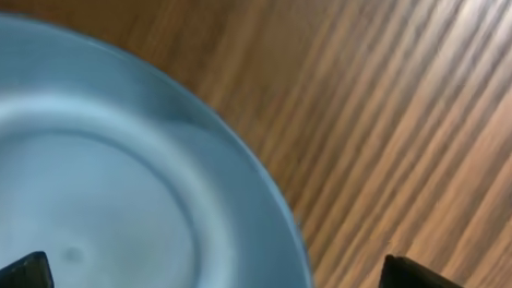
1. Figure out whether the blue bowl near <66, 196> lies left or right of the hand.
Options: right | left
left
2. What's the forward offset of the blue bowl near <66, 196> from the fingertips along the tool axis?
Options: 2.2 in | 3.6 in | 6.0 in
2.2 in
